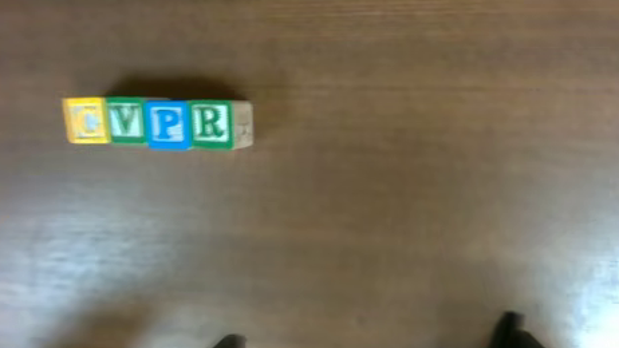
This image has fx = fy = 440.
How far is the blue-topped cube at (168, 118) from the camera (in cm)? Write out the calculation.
Actual size ≈ 3.1 cm
Edges: (168, 101), (168, 149)
Size in pixels = 149 - 101 = 48 px
Depth = focal length · actual size / size in pixels = 440 · 3.1 / 48 = 28.4 cm
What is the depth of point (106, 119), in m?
0.289
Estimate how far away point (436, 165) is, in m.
0.285
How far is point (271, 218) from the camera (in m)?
0.315
